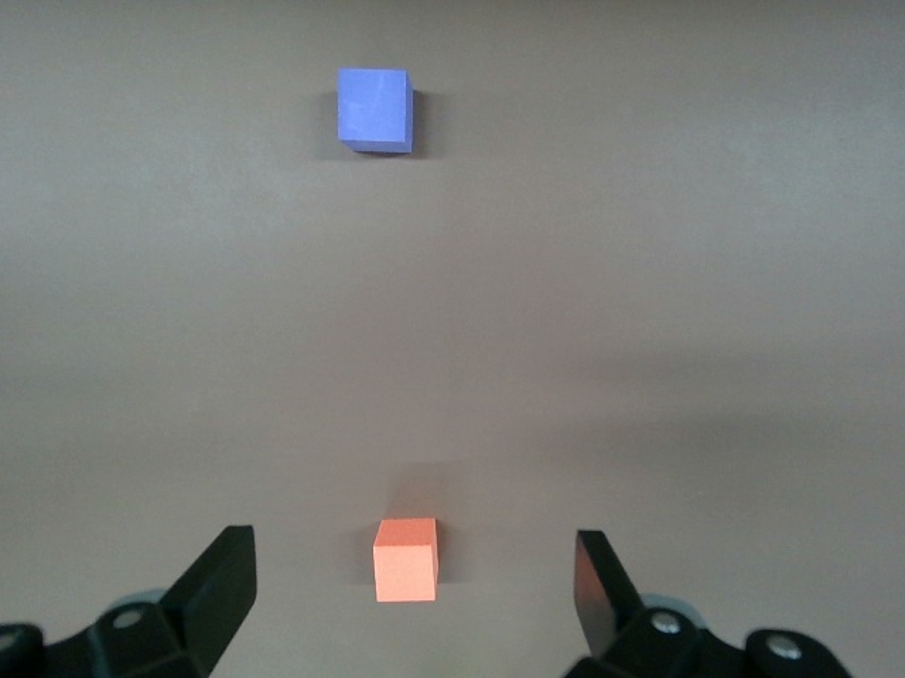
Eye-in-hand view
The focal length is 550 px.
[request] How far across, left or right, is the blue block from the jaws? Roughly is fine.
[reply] left: 6 centimetres
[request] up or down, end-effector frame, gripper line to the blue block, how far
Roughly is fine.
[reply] up: 23 centimetres
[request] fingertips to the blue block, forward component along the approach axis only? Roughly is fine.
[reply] ~34 centimetres
